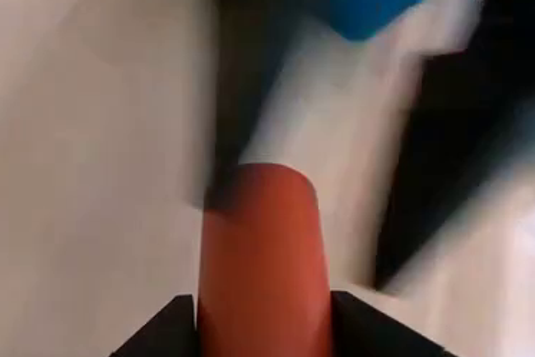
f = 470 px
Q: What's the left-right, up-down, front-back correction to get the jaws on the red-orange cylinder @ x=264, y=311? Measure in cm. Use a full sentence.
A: The gripper-frame move from the fingertips to the red-orange cylinder @ x=264, y=311 is 0.0cm right, 1.1cm up and 1.8cm back.
